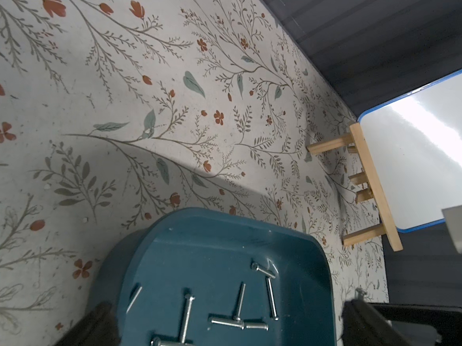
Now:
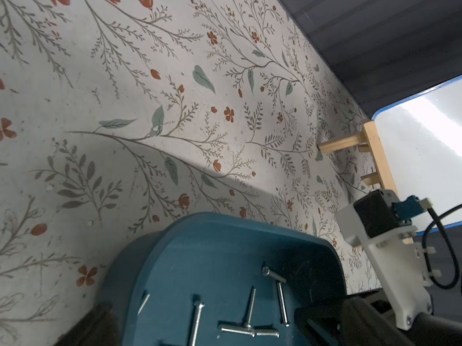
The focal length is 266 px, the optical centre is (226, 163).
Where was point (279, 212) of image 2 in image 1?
[268, 211]
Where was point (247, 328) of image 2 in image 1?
[237, 321]
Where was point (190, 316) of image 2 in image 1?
[181, 308]
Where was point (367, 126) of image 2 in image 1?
[352, 127]
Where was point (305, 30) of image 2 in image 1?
[293, 36]
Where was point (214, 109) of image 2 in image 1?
[204, 112]
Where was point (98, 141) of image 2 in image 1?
[93, 143]
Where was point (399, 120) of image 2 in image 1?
[383, 121]
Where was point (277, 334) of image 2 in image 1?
[266, 327]
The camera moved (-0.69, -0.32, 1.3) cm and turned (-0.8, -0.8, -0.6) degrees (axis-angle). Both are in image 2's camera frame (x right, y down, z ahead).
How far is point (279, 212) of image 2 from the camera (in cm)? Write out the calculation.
In image 1: (268, 211)
Lens distortion: small
Corrected for the turn = (268, 211) rotated by (0.8, 0.8, 0.6) degrees = (271, 208)
Shift in x = 271 − 279 = -8 px, too small to triangulate
Depth by eye ≈ 32.1 cm
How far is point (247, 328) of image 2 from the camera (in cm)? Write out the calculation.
In image 1: (237, 321)
Lens distortion: small, but non-square pixels can throw off triangulation
Depth by eye ≈ 24.3 cm
